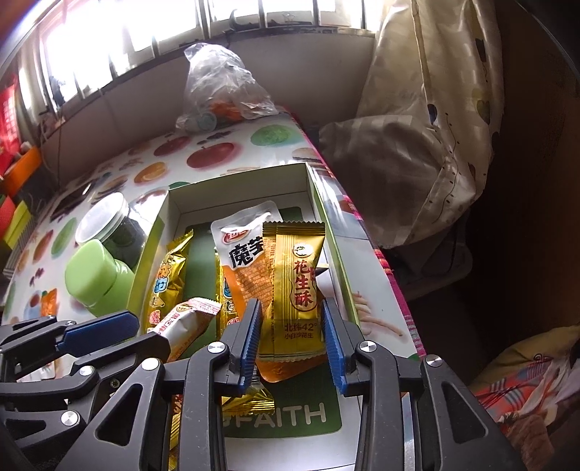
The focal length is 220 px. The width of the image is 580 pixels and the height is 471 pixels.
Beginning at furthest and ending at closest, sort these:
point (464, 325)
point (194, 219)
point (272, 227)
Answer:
point (464, 325) → point (194, 219) → point (272, 227)

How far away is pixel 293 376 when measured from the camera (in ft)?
0.35

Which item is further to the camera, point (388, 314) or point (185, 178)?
point (185, 178)

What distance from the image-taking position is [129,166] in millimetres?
367

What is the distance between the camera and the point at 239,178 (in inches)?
8.18

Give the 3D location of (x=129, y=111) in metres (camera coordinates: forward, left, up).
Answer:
(0.407, 0.434, 0.369)

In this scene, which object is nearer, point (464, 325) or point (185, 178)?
point (185, 178)

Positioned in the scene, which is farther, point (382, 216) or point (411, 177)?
point (382, 216)

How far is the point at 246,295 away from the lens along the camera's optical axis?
134 millimetres

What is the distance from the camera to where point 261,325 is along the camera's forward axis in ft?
0.35

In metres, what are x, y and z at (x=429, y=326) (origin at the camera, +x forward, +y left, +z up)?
(0.547, -0.425, -0.242)

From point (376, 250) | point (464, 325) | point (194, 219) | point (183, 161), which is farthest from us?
point (464, 325)

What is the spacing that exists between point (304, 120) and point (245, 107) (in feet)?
0.82

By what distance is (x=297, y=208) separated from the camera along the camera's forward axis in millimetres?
211

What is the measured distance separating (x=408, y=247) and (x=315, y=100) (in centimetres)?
45.0

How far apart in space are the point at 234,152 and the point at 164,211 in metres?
0.17

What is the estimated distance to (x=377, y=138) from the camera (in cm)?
43.1

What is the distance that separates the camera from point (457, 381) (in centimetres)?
4.8

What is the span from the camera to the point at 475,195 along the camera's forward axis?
0.34 meters

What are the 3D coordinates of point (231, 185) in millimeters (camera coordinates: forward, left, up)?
(212, 58, 61)

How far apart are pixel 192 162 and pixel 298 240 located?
27.9 cm

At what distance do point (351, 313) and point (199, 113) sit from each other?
474mm

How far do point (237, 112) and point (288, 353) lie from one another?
1.498ft
